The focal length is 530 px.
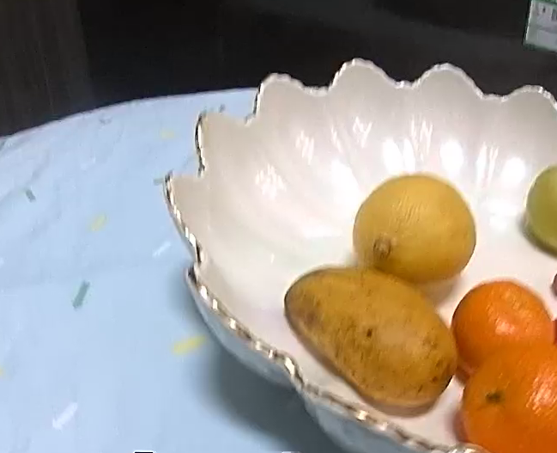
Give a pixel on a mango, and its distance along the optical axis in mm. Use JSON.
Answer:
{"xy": [371, 346], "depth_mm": 179}

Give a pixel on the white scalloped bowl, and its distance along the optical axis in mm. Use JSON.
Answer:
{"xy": [275, 180], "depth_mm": 274}

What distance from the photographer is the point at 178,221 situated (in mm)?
196

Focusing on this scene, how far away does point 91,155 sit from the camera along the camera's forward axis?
362 millimetres

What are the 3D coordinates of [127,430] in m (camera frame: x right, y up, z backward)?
(-0.058, -0.077, -0.186)

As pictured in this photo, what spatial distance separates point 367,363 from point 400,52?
18.39 inches

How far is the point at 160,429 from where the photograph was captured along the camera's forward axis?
188mm

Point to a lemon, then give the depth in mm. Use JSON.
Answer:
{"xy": [415, 227], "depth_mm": 213}

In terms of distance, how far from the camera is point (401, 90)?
327 mm

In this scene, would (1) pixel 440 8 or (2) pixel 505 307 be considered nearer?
(2) pixel 505 307

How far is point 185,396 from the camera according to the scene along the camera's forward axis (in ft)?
0.660

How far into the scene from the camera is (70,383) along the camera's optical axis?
7.95 inches

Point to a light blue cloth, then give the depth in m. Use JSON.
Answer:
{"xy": [17, 352], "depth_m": 0.213}

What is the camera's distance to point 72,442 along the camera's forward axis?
179mm

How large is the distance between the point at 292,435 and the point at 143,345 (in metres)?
0.078

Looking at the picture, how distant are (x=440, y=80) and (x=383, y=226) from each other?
161 millimetres

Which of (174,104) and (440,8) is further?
(440,8)

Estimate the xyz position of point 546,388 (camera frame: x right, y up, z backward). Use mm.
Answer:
(87, -47, -147)

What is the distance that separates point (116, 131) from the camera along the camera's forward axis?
1.291ft

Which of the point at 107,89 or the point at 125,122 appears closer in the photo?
the point at 125,122

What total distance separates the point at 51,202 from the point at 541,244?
29.9 centimetres
